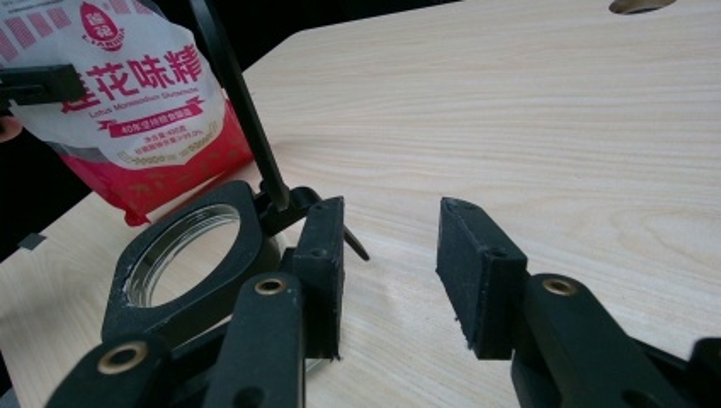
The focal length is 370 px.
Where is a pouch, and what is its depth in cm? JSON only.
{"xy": [128, 102], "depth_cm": 27.3}
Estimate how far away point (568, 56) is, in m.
0.305
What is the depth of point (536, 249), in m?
0.191
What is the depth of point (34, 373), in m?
0.272
